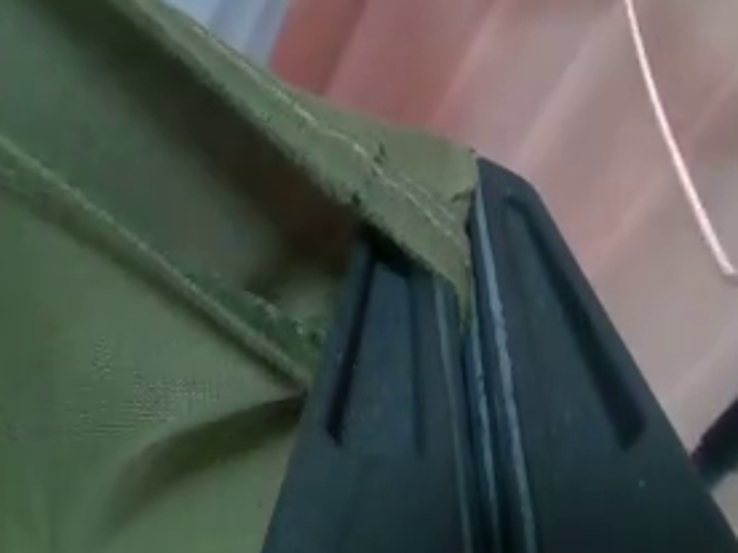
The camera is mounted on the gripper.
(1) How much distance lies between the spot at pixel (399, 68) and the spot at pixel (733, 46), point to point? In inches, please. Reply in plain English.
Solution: About 11.3 inches apart.
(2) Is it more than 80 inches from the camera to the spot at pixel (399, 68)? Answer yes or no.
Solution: no
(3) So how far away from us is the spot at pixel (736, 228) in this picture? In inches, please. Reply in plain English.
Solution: I'd estimate 29.1 inches.
